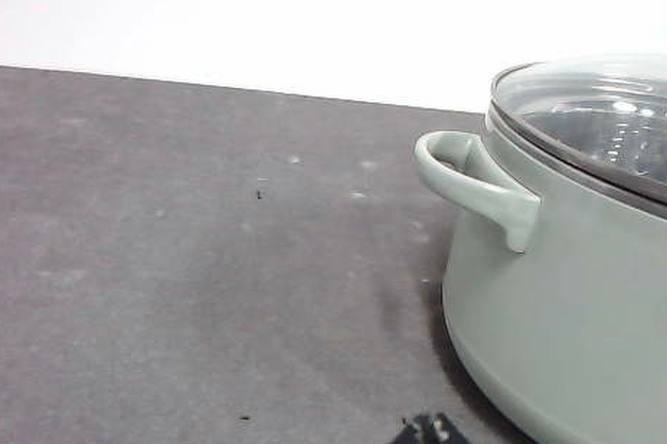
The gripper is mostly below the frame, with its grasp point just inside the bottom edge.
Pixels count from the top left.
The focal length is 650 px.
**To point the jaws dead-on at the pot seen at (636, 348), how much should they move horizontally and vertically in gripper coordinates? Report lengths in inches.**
right 3.0 in; down 1.1 in

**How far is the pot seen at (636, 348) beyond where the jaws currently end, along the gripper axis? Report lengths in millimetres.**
103 mm

